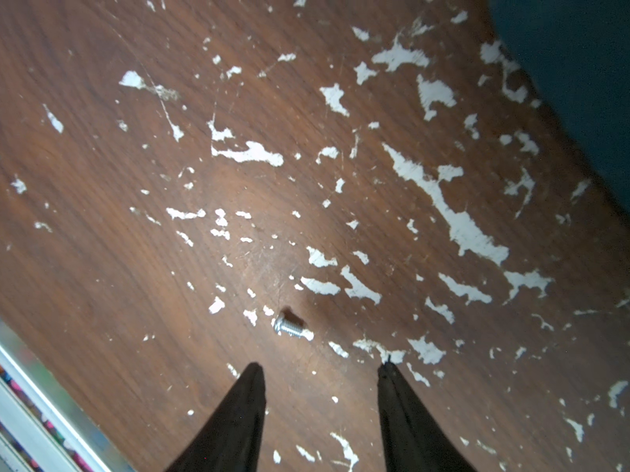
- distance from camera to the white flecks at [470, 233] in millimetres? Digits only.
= 113
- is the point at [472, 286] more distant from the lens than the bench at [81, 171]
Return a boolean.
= false
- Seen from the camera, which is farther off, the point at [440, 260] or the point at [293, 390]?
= point at [293, 390]
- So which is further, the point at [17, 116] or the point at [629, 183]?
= point at [17, 116]
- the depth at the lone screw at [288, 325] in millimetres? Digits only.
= 127
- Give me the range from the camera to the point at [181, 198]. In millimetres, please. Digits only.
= 130
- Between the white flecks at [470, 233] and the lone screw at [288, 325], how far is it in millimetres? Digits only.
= 90
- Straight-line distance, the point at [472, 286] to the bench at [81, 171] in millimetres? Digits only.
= 197
